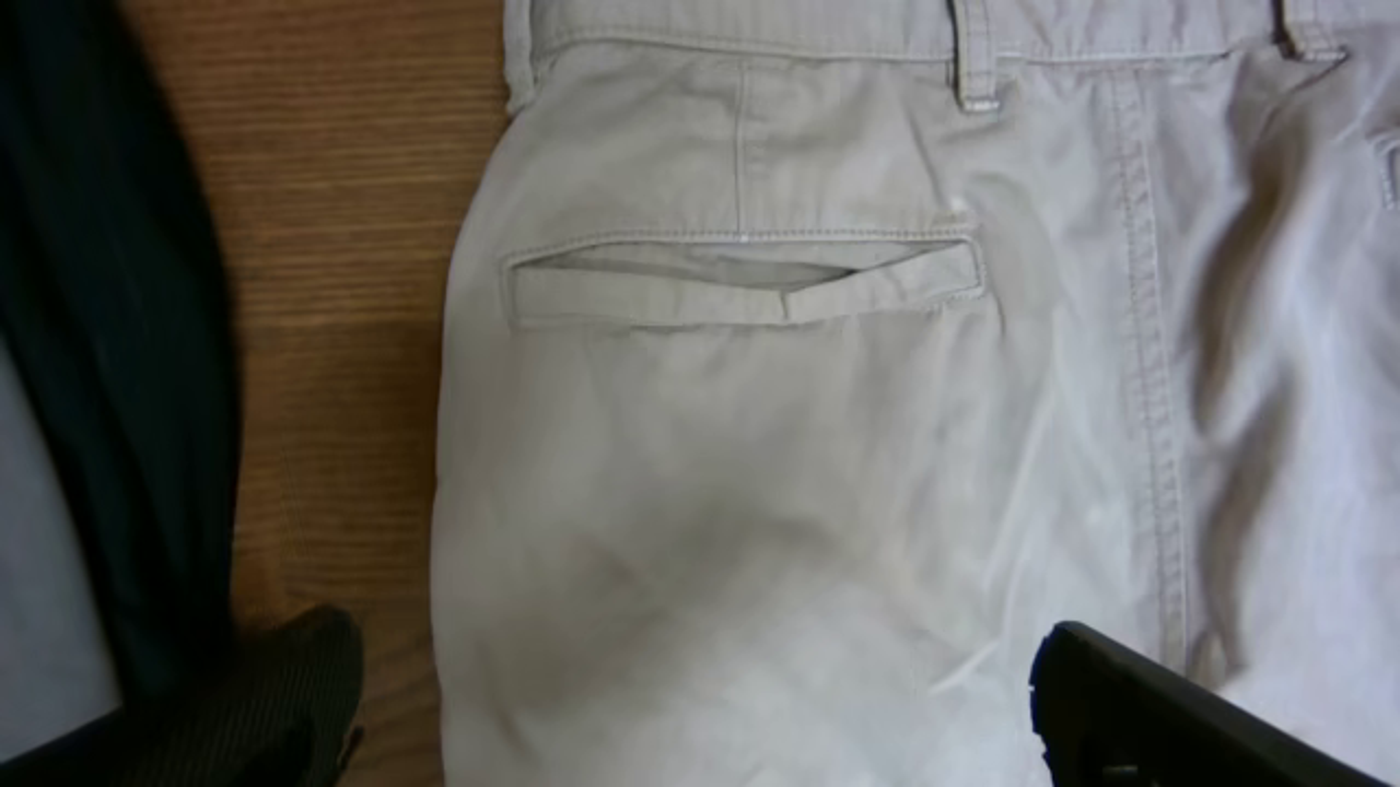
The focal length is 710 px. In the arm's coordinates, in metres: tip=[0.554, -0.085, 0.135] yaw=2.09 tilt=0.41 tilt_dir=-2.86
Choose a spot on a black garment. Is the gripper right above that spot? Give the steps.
Black garment: pixel (114, 294)
Going straight down, the gripper lands at: (657, 473)
Gap right in the picture ≈ -0.146 m
Gap up in the picture ≈ 0.052 m
Picture right, in the arm's axes = (cos(yaw), sin(yaw)) = (cos(2.09), sin(2.09)) = (-0.496, 0.868)
Picture up, in the arm's axes = (-sin(yaw), cos(yaw)) = (-0.868, -0.496)
Move = gap right × picture right + gap up × picture up = -0.146 × (-0.496, 0.868) + 0.052 × (-0.868, -0.496) = (0.027, -0.153) m
Target = tip + move = (0.554, -0.085) + (0.027, -0.153) = (0.581, -0.238) m
Length of the move = √(0.027² + (-0.153)²) = 0.155 m
Lined up (within 0.02 m)? 0.155 ≥ 0.02, so no
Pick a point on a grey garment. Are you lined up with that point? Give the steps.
Grey garment: pixel (55, 663)
Going straight down, the gripper lands at: (657, 473)
Gap right in the picture ≈ -0.159 m
Gap up in the picture ≈ -0.044 m
Picture right, in the arm's axes = (cos(yaw), sin(yaw)) = (cos(2.09), sin(2.09)) = (-0.496, 0.868)
Picture up, in the arm's axes = (-sin(yaw), cos(yaw)) = (-0.868, -0.496)
Move = gap right × picture right + gap up × picture up = -0.159 × (-0.496, 0.868) + (-0.044) × (-0.868, -0.496) = (0.117, -0.116) m
Target = tip + move = (0.554, -0.085) + (0.117, -0.116) = (0.671, -0.201) m
Length of the move = √(0.117² + (-0.116)²) = 0.165 m
Lined up (within 0.02 m)? 0.165 ≥ 0.02, so no
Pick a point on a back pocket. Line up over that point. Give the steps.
Back pocket: pixel (663, 285)
Going straight down, the gripper lands at: (657, 473)
Gap right in the picture ≈ 0.001 m
Gap up in the picture ≈ 0.060 m
Picture right, in the arm's axes = (cos(yaw), sin(yaw)) = (cos(2.09), sin(2.09)) = (-0.496, 0.868)
Picture up, in the arm's axes = (-sin(yaw), cos(yaw)) = (-0.868, -0.496)
Move = gap right × picture right + gap up × picture up = 0.001 × (-0.496, 0.868) + 0.060 × (-0.868, -0.496) = (-0.053, -0.029) m
Target = tip + move = (0.554, -0.085) + (-0.053, -0.029) = (0.501, -0.114) m
Length of the move = √((-0.053)² + (-0.029)²) = 0.060 m
Lined up to begin with (within 0.02 m)? 0.060 ≥ 0.02, so no
